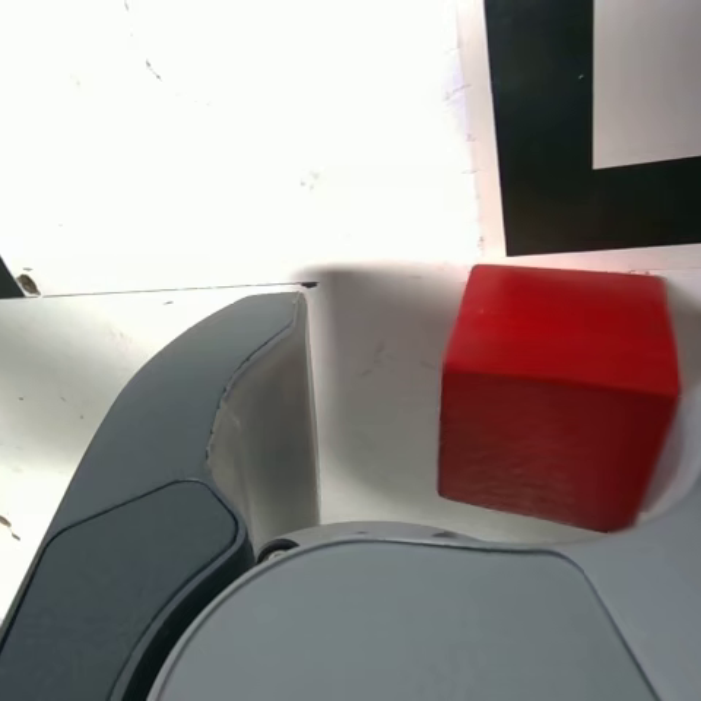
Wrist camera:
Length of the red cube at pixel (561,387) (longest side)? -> Somewhere around 5.4 cm.
